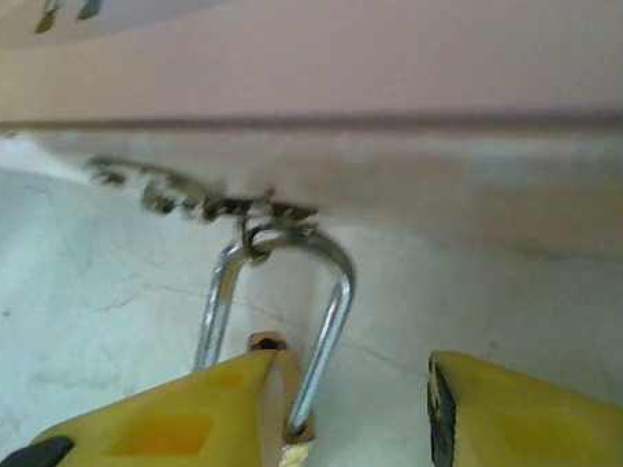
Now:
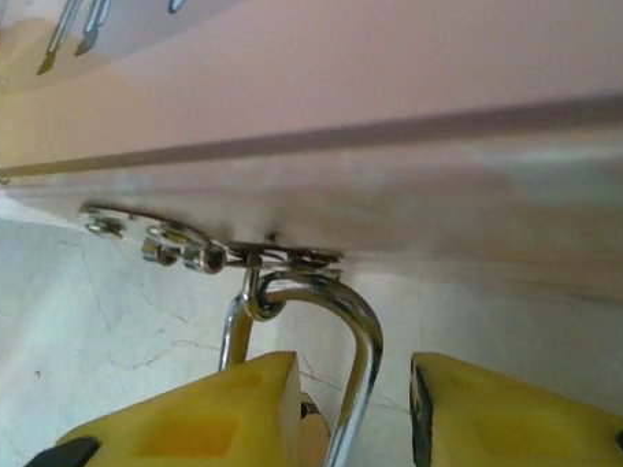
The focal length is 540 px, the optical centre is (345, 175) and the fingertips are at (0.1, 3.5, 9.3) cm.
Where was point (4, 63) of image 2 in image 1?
out of view
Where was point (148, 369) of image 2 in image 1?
[120, 310]
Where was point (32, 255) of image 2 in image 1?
out of view
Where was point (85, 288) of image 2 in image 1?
[54, 233]
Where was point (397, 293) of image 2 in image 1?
[363, 242]
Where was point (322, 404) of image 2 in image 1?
[292, 342]
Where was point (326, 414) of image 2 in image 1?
[296, 351]
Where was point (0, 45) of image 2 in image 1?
out of view
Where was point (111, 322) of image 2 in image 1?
[82, 266]
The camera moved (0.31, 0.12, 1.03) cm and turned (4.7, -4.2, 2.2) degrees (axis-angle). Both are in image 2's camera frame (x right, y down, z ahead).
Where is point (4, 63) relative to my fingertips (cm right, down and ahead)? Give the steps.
Match in image 1: out of view, so can't triangulate
Estimated depth: about 10.2 cm
Right of the camera = (x - centre x) * depth / focal length = (4 - 345) * 10.2 / 540 = -6.4 cm
Down from the camera = (y - centre y) * depth / focal length = (63 - 175) * 10.2 / 540 = -2.1 cm
From the fingertips = (right, down, depth) - fingertips = (-6.4, -2.1, 10.2) - (0.1, 3.5, 9.3) = (-6.5, -5.6, 0.9) cm
Between the fingers? no
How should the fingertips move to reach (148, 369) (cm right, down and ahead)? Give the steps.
Match in image 1: (120, 310)
Lens distortion: small
Without the rotation = (120, 310) rotated by (-4.7, 4.2, -2.2) degrees = (166, 362)
Parallax in x = 166 - 148 = 18 px
Pixels from centre = 166 - 345 = -179 px
Depth = (focal length * move right - pixels from centre * move ahead) / parallax = (540 * 0.31 - (-179) * 1.03) / 18 = (167.4 - (-184.37)) / 18 = 351.77 / 18 = 19.5 cm
Right of the camera = (x - centre x) * depth / focal length = (148 - 345) * 19.5 / 540 = -7.1 cm
Down from the camera = (y - centre y) * depth / focal length = (369 - 175) * 19.5 / 540 = 7.0 cm
From the fingertips = (right, down, depth) - fingertips = (-7.1, 7.0, 19.5) - (0.1, 3.5, 9.3) = (-7.2, 3.5, 10.2) cm
Between the fingers? no
